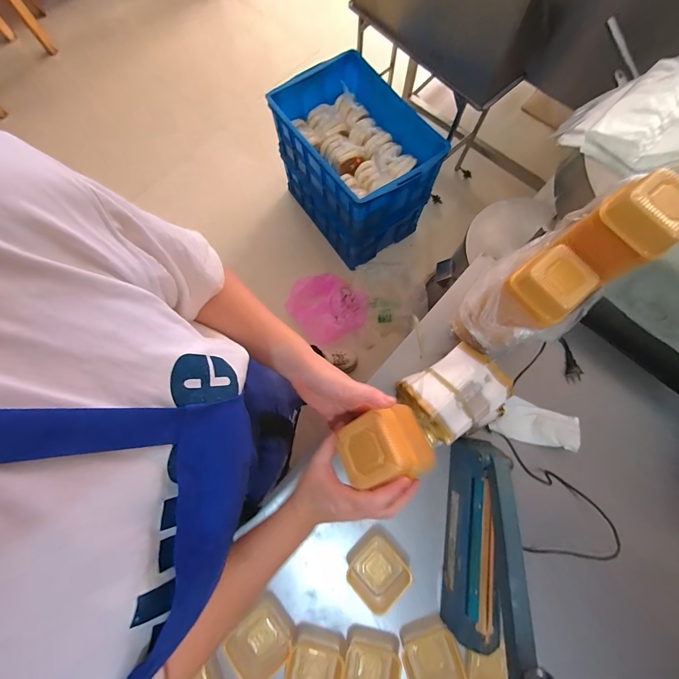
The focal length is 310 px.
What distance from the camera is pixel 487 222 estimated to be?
3.410 feet

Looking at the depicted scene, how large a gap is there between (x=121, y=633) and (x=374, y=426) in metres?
0.252

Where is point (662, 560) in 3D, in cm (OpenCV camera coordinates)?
(66.4, 45.5, 63.4)

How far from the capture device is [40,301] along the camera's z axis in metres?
0.155

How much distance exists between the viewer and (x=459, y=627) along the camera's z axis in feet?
1.540

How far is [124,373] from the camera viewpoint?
0.614 ft

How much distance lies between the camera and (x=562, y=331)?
437mm

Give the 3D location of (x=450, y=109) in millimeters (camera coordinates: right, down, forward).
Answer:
(653, -1348, 1811)

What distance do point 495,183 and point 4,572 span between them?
6.551 ft

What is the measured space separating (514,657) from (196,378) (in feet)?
1.547

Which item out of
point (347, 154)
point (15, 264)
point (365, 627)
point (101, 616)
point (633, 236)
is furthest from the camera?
point (347, 154)

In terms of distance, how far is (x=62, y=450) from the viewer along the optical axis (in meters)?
0.155

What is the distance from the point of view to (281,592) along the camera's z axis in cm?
52.3

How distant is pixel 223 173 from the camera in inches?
70.71

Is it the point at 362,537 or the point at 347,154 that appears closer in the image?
the point at 362,537

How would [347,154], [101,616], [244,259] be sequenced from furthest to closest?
[244,259], [347,154], [101,616]

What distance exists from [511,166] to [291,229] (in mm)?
1185

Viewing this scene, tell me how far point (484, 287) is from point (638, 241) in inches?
7.28

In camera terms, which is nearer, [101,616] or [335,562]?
[101,616]

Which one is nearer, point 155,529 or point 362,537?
point 155,529

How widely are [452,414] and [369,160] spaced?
111.3 cm

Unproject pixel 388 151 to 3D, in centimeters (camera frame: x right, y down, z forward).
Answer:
(19.8, -76.1, 124.7)

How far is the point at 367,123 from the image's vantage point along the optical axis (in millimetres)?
1286
